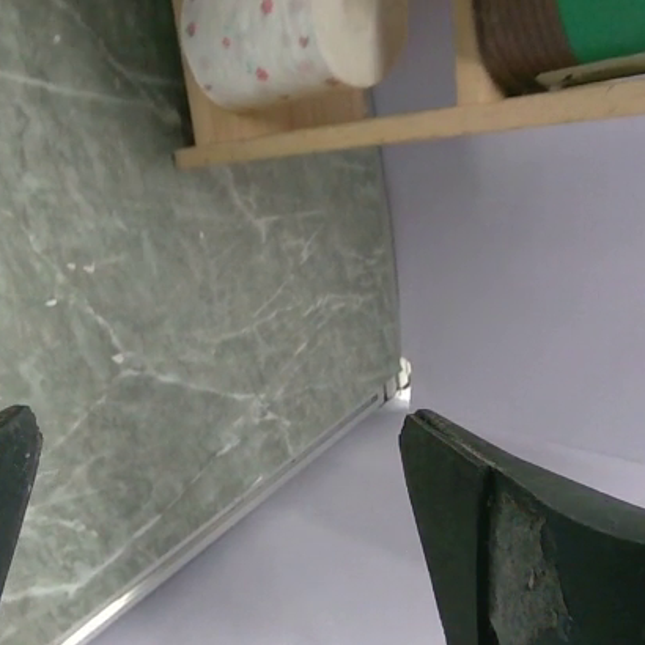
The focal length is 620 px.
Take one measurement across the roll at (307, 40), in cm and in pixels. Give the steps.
Real size ≈ 15.1 cm
Edges: (181, 40), (403, 40)
Size in the image = 403 − 181 = 222 px
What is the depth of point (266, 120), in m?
0.488
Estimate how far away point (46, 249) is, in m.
0.454
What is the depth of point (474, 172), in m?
0.673
